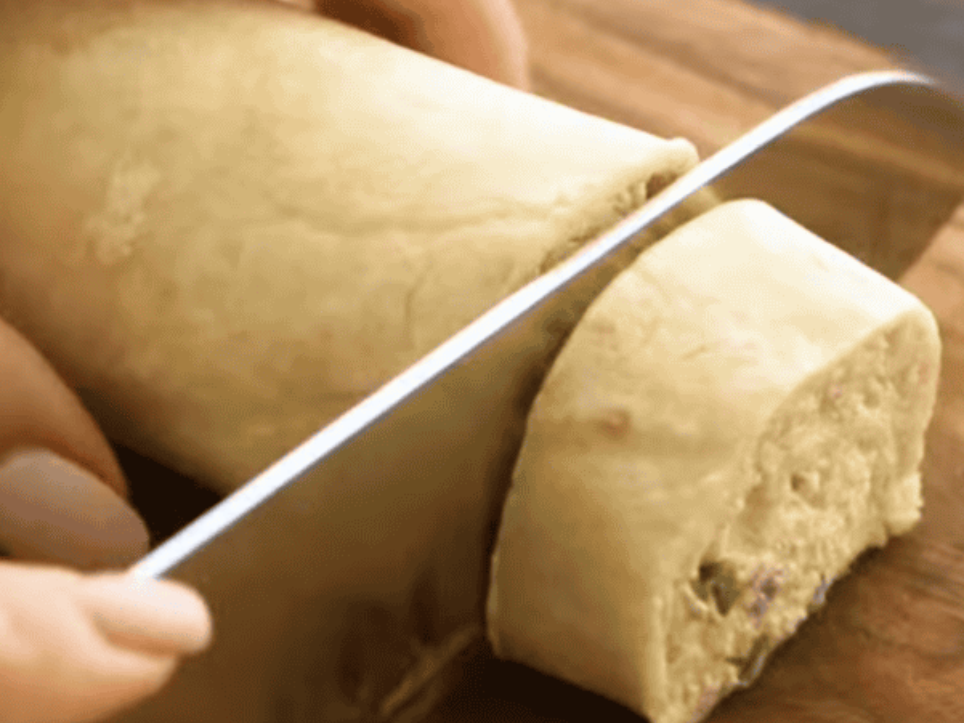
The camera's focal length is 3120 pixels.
* **the dough roll @ 190,172 distance from lens:** 0.338 metres.
* **3D dist the cut dough slice @ 711,462 to the dough roll @ 190,172:** 0.066 metres.
* **straight-line distance the point at 297,167 to the point at 871,113:** 0.070 metres.
* **sensor-to-point at 310,552 distance:** 0.309 metres.
* **distance between the point at 90,58 and the point at 310,552:** 0.070 metres.
